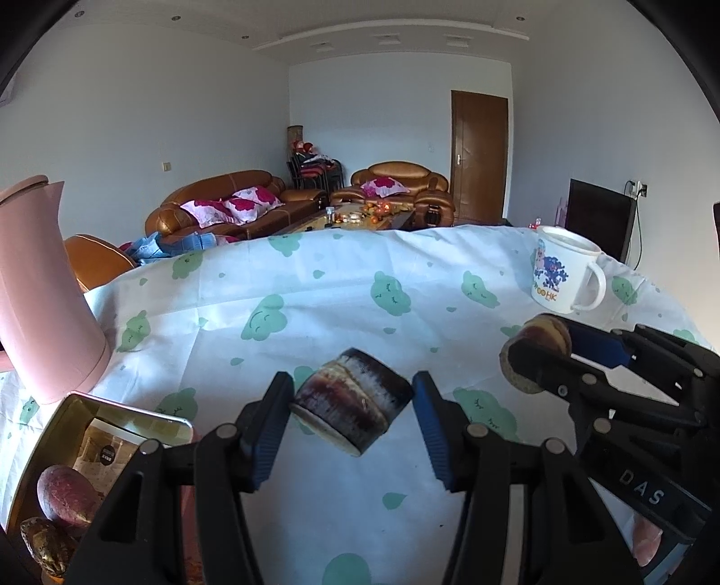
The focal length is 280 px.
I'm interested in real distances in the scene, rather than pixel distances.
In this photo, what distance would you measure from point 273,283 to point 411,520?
0.28 meters

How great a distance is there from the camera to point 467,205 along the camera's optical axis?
3752 mm

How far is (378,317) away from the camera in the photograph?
29.2 cm

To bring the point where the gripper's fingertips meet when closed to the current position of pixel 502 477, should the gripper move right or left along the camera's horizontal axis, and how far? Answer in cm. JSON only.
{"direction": "right", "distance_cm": 3.9}

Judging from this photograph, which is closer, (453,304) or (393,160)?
(453,304)

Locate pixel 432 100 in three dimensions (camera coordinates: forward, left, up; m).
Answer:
(3.079, -1.176, 3.053)

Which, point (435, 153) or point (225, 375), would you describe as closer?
point (225, 375)

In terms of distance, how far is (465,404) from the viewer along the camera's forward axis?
0.617ft

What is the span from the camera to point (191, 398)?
191 mm

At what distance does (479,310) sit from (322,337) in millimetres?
183

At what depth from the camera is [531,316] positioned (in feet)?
0.94

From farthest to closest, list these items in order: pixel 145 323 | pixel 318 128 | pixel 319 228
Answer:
1. pixel 318 128
2. pixel 319 228
3. pixel 145 323

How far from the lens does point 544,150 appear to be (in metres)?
2.13

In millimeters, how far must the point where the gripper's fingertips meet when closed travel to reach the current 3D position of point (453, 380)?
117

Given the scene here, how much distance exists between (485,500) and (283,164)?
4582 mm

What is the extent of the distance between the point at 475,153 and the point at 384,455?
4.36m

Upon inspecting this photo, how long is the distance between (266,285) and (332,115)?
14.530 feet

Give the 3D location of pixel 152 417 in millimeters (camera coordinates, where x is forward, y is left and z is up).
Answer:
(126, 123, -67)

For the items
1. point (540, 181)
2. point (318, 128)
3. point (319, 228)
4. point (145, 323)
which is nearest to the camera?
point (145, 323)

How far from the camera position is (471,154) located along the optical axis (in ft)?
10.98

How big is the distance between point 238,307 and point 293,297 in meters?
0.07

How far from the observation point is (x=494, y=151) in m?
3.22

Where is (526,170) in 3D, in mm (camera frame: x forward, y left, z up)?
(2739, -2275, 1800)

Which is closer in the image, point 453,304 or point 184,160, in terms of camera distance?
point 453,304

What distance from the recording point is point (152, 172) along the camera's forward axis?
6.101 feet

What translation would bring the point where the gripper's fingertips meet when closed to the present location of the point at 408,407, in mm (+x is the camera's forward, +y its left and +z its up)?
(59, -42, -38)

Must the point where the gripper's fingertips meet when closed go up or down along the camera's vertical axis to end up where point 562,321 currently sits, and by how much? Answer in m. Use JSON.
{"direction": "up", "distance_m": 0.027}
